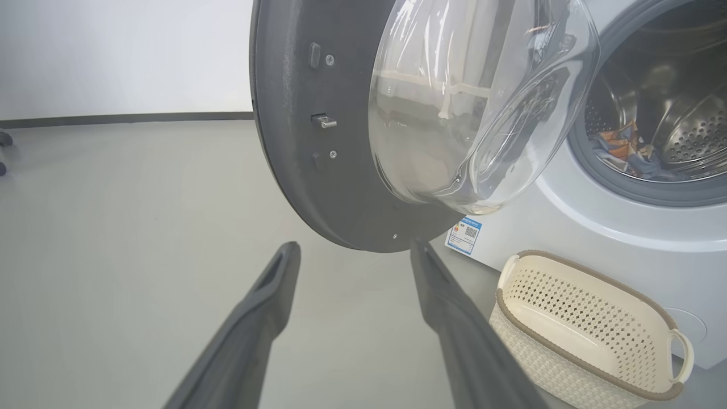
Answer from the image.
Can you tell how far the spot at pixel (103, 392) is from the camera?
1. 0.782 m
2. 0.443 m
2
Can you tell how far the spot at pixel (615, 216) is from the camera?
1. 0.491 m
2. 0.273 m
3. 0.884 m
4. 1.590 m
1
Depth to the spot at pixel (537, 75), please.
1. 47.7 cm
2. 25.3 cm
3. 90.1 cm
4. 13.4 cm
2
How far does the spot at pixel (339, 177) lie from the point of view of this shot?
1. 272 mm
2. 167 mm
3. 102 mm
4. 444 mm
1
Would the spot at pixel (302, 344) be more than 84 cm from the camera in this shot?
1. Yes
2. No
2
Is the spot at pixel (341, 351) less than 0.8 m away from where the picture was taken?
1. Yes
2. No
1
